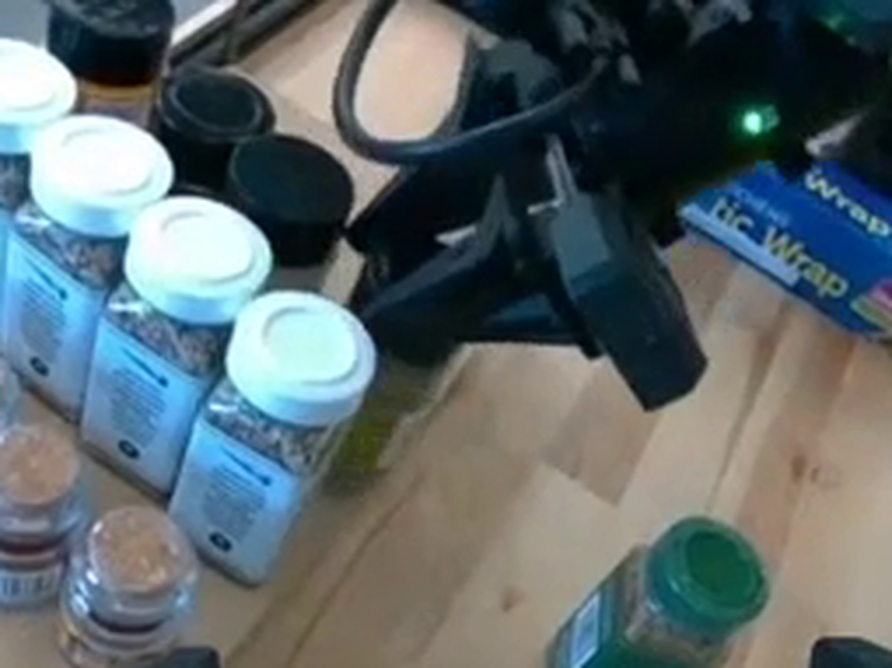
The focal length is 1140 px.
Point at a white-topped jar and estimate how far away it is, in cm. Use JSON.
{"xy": [201, 260], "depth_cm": 35.3}
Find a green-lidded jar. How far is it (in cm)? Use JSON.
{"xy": [645, 641], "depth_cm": 42.2}
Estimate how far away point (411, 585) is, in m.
0.500
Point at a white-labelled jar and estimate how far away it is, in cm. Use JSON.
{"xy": [302, 354], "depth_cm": 34.4}
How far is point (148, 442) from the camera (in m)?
0.397
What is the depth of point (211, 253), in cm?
35.6
